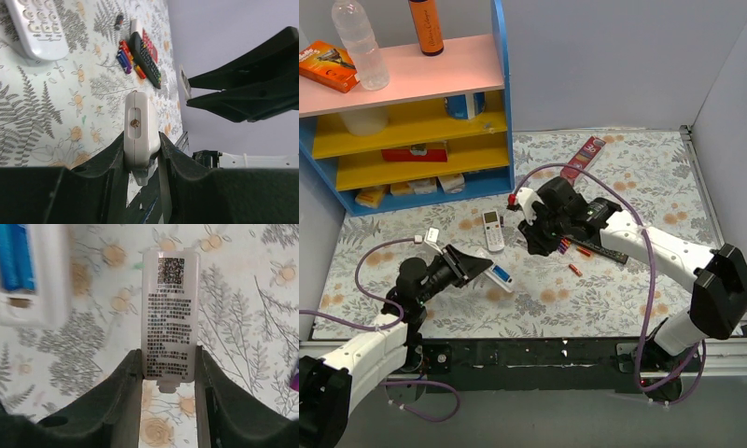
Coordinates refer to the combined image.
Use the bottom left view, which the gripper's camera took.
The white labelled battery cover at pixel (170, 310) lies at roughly 14 cm from the camera.
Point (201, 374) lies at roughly 12 cm from the camera.
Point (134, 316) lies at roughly 28 cm from the camera.
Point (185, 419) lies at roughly 29 cm from the camera.
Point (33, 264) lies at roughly 18 cm from the camera.
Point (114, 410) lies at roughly 8 cm from the camera.
